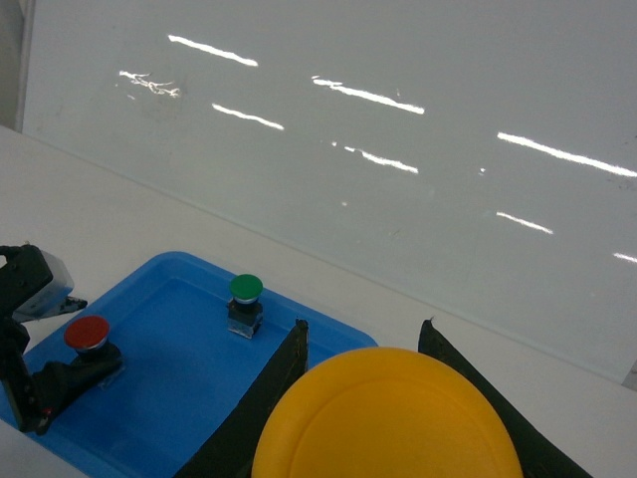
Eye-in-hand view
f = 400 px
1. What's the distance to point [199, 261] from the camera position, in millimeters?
532 mm
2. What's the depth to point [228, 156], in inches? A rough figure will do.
26 in
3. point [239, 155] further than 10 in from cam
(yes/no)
yes
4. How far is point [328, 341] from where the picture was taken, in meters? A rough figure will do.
0.48 m
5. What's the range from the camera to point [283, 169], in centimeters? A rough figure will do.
63 cm
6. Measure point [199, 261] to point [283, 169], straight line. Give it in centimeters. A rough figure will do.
20 cm
